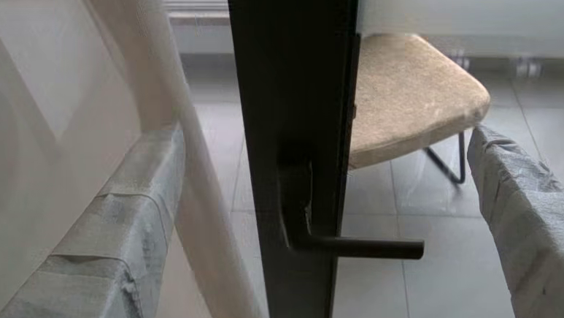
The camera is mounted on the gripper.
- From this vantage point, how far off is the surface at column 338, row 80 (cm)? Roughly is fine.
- I'd estimate 33 cm.
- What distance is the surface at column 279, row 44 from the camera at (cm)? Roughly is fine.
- It's about 31 cm away.
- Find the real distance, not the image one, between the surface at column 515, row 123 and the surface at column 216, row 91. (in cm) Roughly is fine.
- About 117 cm apart.
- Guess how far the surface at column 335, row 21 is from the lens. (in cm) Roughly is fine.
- 30 cm or so.
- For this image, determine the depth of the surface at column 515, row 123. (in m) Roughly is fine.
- That's 1.80 m.
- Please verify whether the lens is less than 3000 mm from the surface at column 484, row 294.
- Yes.
